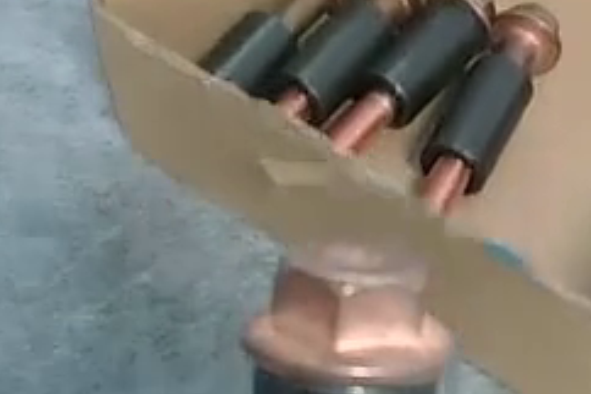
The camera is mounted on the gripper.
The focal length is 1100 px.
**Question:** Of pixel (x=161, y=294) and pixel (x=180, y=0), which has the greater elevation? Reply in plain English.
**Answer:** Pixel (x=180, y=0) is higher.

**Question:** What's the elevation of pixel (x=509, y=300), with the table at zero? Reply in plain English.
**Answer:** It's 35 mm up.

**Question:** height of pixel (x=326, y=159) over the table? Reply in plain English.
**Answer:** Its height is 45 mm.

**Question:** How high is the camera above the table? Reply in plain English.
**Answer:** The camera is at 228 mm.

